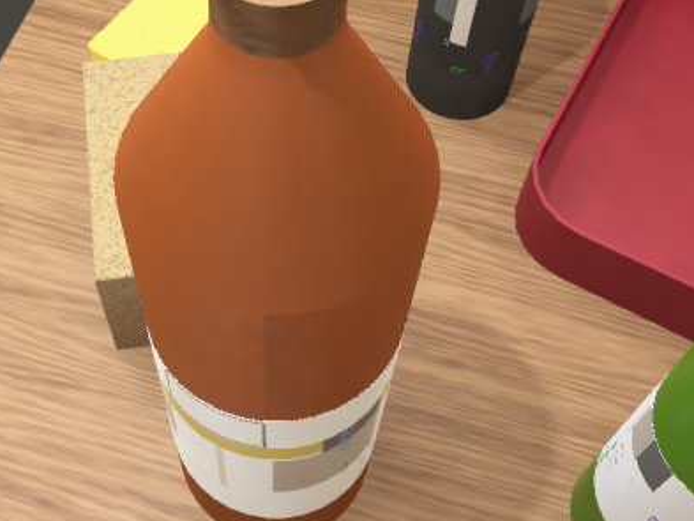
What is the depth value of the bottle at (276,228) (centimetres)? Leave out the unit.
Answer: 23.4
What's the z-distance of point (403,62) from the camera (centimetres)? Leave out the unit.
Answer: 58.7
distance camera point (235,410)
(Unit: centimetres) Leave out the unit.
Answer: 31.2
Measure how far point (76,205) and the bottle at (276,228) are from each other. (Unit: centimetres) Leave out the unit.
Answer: 32.0
